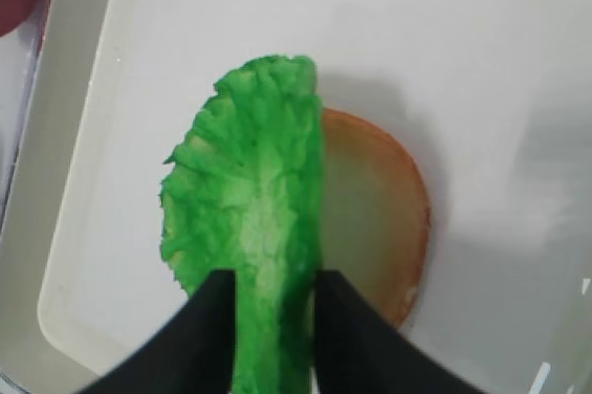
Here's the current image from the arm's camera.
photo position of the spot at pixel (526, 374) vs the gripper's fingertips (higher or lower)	lower
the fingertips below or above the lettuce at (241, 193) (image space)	below
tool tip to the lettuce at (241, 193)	2.8 cm
